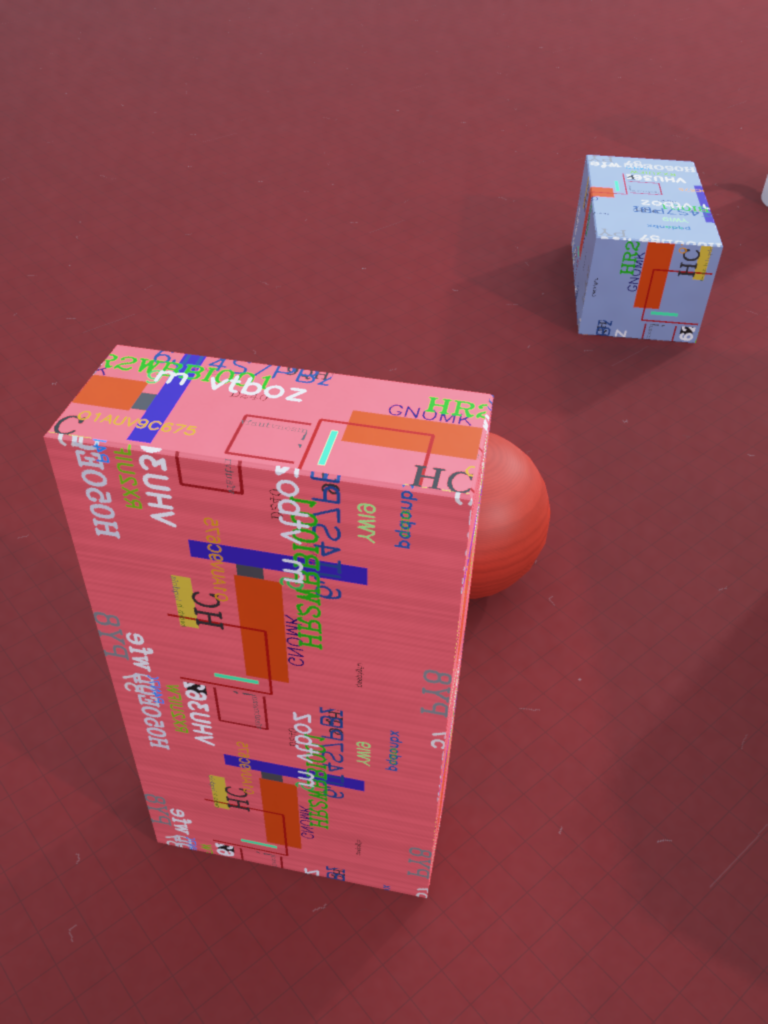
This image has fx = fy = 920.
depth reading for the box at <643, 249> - 20.2 inches
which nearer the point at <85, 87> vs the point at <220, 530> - the point at <220, 530>
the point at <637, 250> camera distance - 20.3 inches
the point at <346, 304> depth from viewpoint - 22.6 inches
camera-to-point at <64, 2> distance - 43.3 inches
